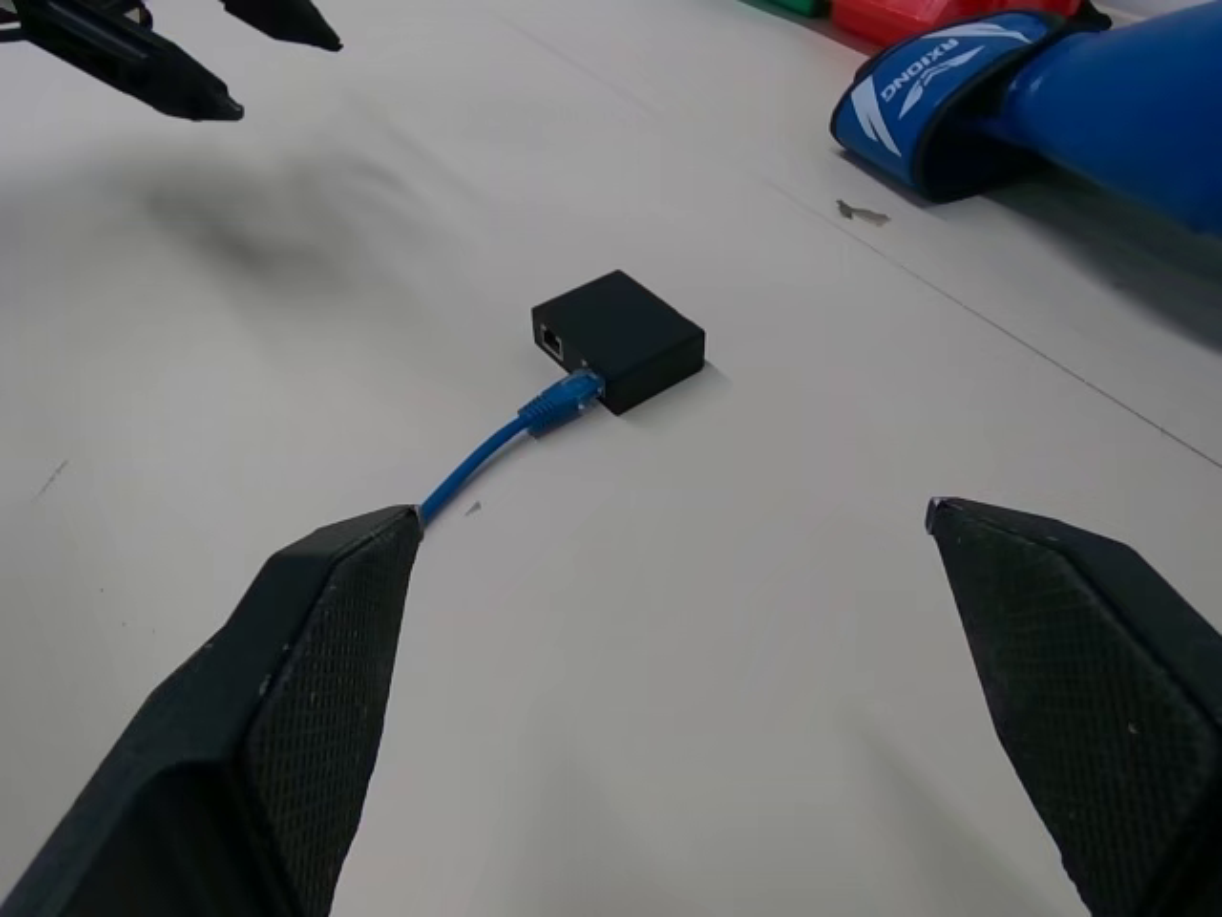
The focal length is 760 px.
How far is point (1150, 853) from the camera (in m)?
0.06
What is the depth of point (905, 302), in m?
0.34
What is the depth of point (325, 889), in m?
0.07
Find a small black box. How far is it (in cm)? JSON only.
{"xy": [608, 325], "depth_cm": 28.8}
